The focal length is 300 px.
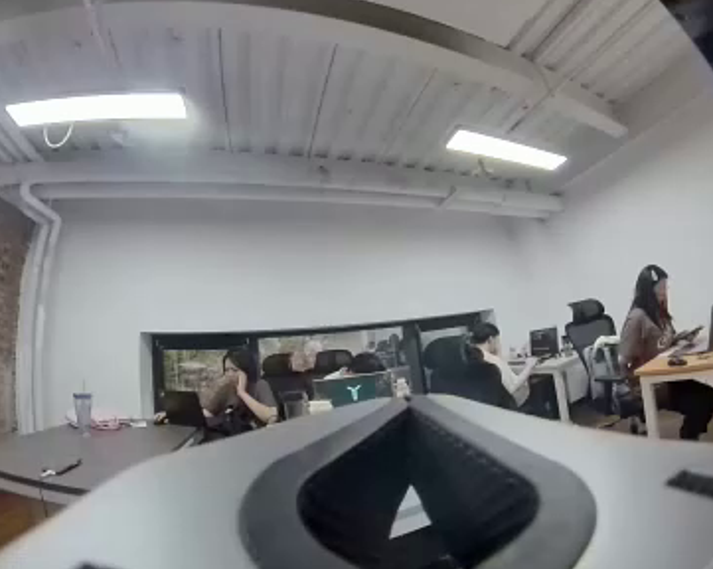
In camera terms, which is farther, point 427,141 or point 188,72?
point 427,141

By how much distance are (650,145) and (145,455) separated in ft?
13.483

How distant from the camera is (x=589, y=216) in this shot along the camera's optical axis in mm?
2544

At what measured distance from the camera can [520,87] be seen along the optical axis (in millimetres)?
1517

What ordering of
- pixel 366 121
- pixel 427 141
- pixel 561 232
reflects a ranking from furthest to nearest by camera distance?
pixel 561 232 > pixel 427 141 > pixel 366 121

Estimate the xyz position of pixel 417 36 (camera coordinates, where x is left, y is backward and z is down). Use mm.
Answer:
(-299, -1223, -1302)

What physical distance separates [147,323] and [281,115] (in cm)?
200.2

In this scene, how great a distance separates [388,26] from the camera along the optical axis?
46.39 inches

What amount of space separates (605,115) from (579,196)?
108.8cm

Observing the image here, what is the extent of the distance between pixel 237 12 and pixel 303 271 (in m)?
2.029

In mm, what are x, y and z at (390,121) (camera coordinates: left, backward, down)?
(-262, -2216, -1348)

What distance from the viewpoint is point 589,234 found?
2.561 m

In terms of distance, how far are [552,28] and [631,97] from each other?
1349 mm

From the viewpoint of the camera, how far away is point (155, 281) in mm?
2314

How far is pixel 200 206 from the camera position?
99.41 inches

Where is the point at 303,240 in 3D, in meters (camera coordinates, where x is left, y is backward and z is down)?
(0.502, -2.744, -0.411)

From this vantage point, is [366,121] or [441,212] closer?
[366,121]

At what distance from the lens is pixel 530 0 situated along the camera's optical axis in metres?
0.911

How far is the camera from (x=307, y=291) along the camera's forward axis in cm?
268.2

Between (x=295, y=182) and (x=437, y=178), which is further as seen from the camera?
(x=437, y=178)

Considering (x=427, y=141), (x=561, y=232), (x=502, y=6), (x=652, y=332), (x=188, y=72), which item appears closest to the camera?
(x=502, y=6)

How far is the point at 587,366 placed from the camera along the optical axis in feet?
5.312

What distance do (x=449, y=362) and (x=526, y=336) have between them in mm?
2565
